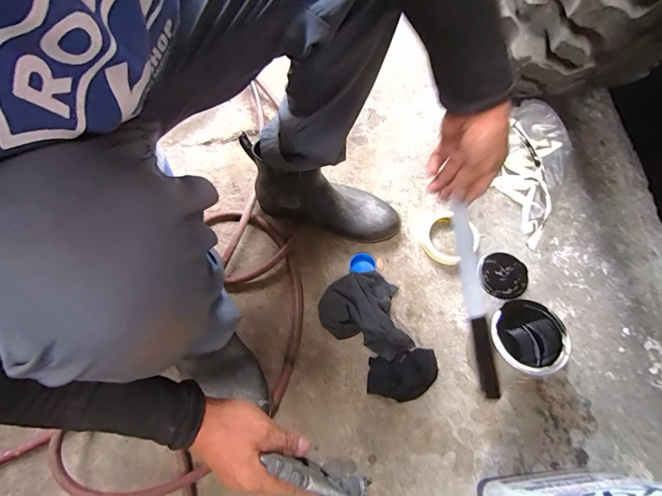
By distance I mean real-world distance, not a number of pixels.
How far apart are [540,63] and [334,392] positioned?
22.07 inches

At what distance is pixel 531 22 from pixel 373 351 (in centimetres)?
51.5

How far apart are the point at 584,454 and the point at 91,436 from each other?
693 millimetres

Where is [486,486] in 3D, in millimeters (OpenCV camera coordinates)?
(199, 305, 464)

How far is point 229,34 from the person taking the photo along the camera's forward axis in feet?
1.224

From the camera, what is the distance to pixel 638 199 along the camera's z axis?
69.1 centimetres

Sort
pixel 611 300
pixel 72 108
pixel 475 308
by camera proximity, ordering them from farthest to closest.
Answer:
1. pixel 611 300
2. pixel 475 308
3. pixel 72 108

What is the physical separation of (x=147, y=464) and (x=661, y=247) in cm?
90.2

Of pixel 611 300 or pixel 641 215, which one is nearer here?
pixel 611 300

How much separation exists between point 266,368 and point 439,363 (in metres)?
0.266

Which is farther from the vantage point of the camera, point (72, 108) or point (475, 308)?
point (475, 308)

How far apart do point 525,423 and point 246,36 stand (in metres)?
0.617

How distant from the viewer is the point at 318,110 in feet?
1.521

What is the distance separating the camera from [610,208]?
0.679 m

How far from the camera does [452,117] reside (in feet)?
1.356

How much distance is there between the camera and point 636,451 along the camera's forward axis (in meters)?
0.507

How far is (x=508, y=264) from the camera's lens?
0.629 meters

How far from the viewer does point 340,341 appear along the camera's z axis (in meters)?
0.579

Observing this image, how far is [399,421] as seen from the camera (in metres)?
0.527

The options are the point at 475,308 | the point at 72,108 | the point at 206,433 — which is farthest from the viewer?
the point at 475,308

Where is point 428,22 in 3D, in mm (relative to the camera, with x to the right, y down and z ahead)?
(92, -212, 340)

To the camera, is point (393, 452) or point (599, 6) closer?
point (599, 6)

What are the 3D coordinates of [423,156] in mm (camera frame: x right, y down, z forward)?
(189, -187, 742)
